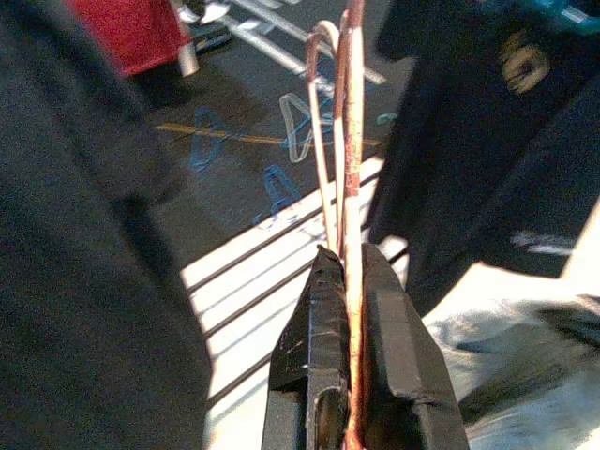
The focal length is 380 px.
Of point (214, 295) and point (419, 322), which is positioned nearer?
point (419, 322)

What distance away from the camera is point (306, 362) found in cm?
6.5

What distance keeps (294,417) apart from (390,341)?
0.80 inches

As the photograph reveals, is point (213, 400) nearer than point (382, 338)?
No

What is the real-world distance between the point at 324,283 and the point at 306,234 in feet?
3.032

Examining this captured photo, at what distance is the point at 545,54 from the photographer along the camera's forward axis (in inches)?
16.34

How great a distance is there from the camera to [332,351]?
67mm

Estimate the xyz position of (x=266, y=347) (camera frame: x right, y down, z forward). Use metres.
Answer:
(-0.082, 0.274, 0.846)

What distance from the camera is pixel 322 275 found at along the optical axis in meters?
0.086

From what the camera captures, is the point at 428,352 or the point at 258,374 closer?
the point at 428,352

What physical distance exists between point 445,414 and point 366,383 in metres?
0.014

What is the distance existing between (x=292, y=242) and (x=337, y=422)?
93.1 cm

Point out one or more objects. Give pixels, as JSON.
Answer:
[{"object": "hanger", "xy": [347, 169]}]

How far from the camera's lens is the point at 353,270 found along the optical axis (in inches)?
3.17

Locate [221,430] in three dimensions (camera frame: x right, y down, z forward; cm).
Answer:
(-16.3, 41.1, 75.4)

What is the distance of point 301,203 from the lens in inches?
41.43

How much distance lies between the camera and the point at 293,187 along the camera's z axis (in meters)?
1.083

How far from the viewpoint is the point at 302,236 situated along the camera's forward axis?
1002 mm
